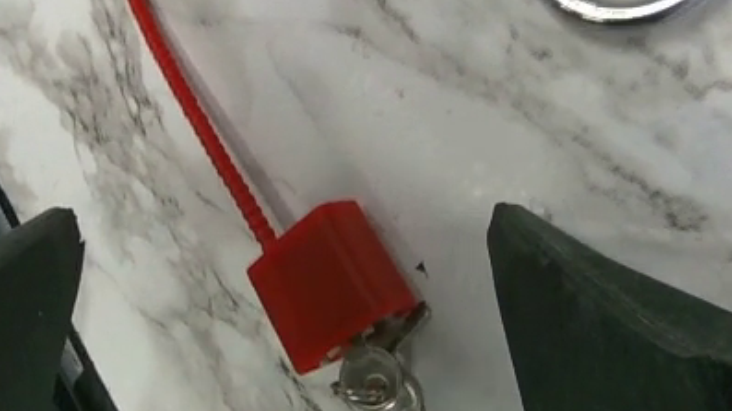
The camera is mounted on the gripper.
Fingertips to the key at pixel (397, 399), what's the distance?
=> My estimate: 2.3 inches.
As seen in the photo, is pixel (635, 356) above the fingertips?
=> No.
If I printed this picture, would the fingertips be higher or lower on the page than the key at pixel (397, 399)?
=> In the picture, the fingertips appear higher than the key at pixel (397, 399).
